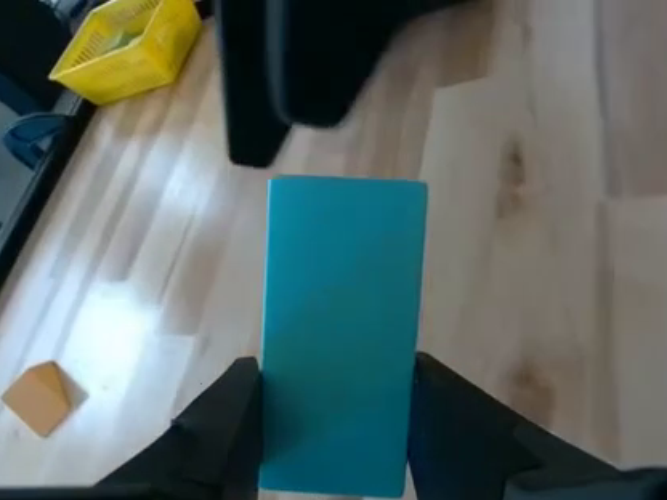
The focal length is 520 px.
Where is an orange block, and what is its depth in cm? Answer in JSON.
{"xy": [34, 398], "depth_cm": 36.0}
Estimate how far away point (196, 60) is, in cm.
52.3
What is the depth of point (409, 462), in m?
0.097
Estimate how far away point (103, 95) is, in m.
0.567
